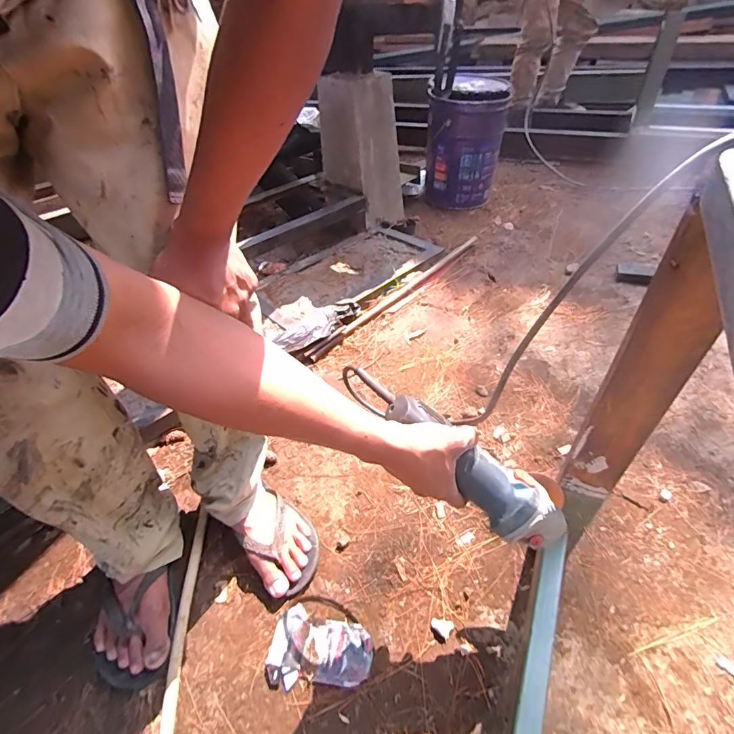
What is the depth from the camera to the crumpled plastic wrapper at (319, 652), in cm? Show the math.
Edge pixels: (268, 649), (373, 648)
Real span parallel to the image plane ≈ 15.1 cm
Span in pixels = √((373 - 268)² + (649 - 648)²) = 105 px
Focal length ≈ 420 px
Distance from the camera = focal length × real span / span in pixels = 420 × 15.1 / 105 = 60.4 cm
